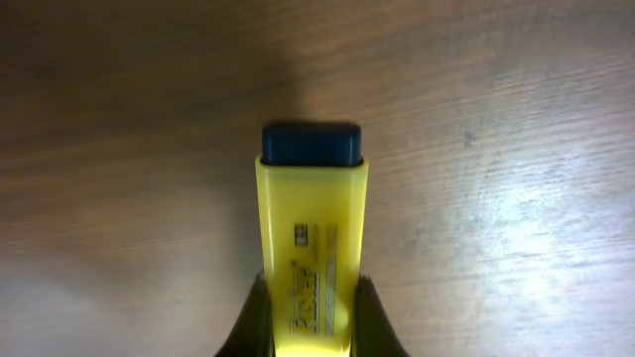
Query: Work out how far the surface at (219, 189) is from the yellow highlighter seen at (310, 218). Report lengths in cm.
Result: 6.5 cm.
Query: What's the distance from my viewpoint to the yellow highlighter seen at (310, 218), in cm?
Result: 7.6 cm.
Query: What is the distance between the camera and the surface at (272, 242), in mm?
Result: 78 mm.
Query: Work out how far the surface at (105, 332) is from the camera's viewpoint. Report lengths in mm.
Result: 175 mm.
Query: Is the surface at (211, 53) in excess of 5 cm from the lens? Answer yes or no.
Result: Yes.
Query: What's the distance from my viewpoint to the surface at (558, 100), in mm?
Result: 100 mm.
